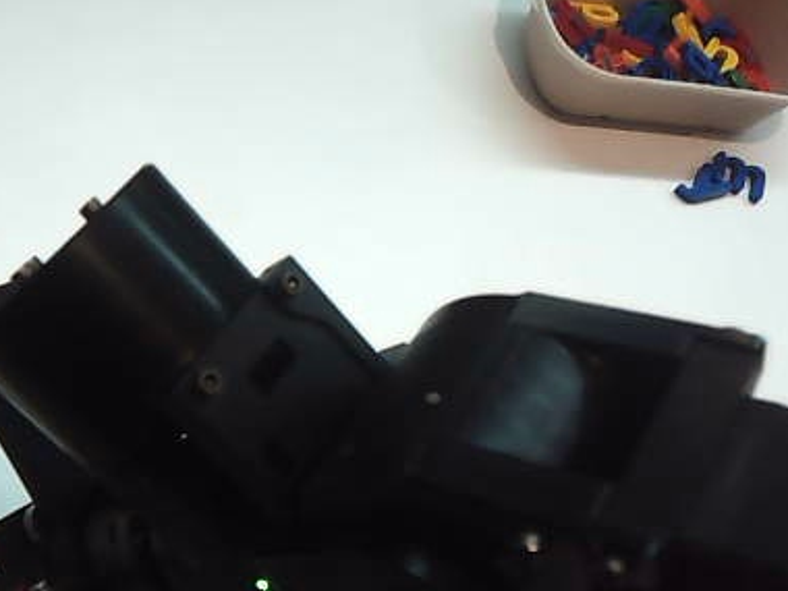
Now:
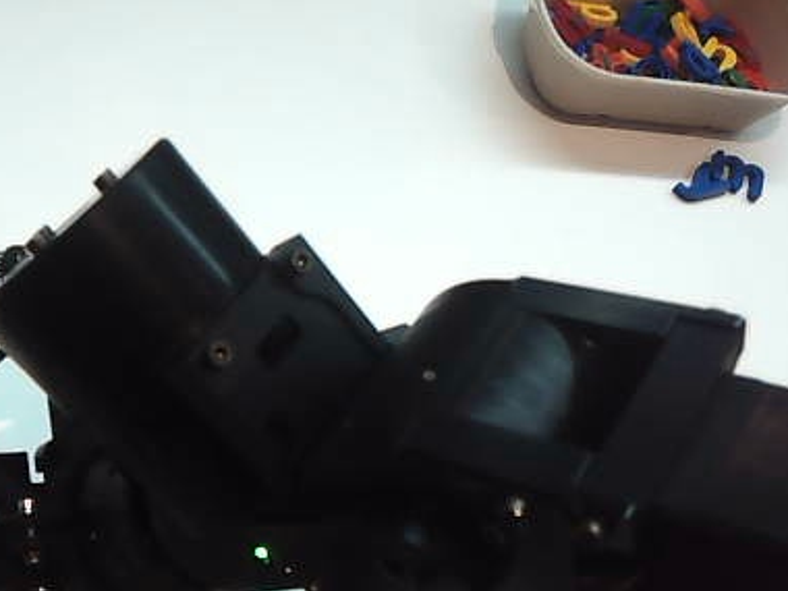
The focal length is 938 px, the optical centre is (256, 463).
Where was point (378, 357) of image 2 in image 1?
moved
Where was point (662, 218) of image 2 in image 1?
[663, 220]
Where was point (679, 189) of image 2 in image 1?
[680, 191]
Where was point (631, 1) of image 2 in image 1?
[632, 1]
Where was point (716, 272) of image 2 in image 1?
[717, 274]
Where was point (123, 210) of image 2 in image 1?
moved
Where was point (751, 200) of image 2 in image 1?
[753, 202]
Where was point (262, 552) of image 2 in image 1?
moved
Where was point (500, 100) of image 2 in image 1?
[501, 101]
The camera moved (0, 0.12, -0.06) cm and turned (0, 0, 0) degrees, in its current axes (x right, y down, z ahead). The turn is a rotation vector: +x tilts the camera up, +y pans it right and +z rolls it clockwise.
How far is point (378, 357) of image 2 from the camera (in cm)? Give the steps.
Same point in image 1: it moved, so can't triangulate
Depth ≈ 20.7 cm
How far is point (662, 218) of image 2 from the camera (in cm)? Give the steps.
Same point in image 1: (663, 220)
Lens distortion: small
With the camera's turn undone = (663, 220) rotated by (0, 0, 0) degrees = (663, 220)
Parallax in y = 220 − 218 = 2 px, too small to triangulate
Depth ≈ 55.3 cm
